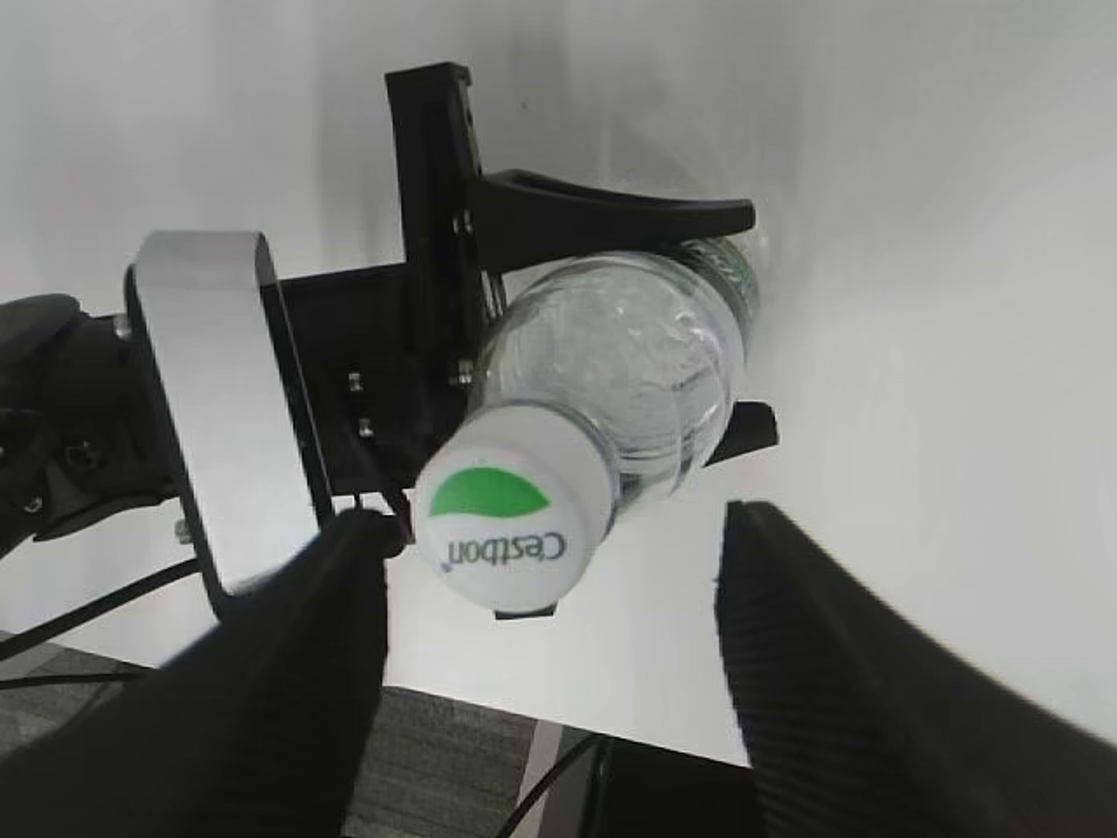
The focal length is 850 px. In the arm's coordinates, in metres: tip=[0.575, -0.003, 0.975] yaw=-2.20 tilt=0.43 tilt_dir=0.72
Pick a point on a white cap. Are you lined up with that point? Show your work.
White cap: at (513, 501)
Where the gripper would land: (605, 503)
Error right in the image ≈ -0.013 m
Error up in the image ≈ 0.001 m
Image right, in the arm's axes = (cos(yaw), sin(yaw)) = (cos(-2.20), sin(-2.20)) = (-0.589, -0.808)
Image up, in the arm's axes = (-sin(yaw), cos(yaw)) = (0.808, -0.589)
Move = error right × image right + error up × image up = -0.013 × (-0.589, -0.808) + 0.001 × (0.808, -0.589) = (0.008, 0.010) m
Goal = tip + move = (0.575, -0.003) + (0.008, 0.010) = (0.583, 0.007) m
Length of the move = √(0.008² + 0.010²) = 0.013 m
Lined up (within 0.02 m)? 0.013 < 0.02, so yes
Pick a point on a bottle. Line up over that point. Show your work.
Bottle: at (603, 376)
Where the gripper would land: (605, 503)
Error right in the image ≈ -0.017 m
Error up in the image ≈ 0.005 m
Image right, in the arm's axes = (cos(yaw), sin(yaw)) = (cos(-2.20), sin(-2.20)) = (-0.589, -0.808)
Image up, in the arm's axes = (-sin(yaw), cos(yaw)) = (0.808, -0.589)
Move = error right × image right + error up × image up = -0.017 × (-0.589, -0.808) + 0.005 × (0.808, -0.589) = (0.014, 0.011) m
Goal = tip + move = (0.575, -0.003) + (0.014, 0.011) = (0.589, 0.008) m
Length of the move = √(0.014² + 0.011²) = 0.018 m
Lined up before moving (within 0.02 m)? 0.018 < 0.02, so yes
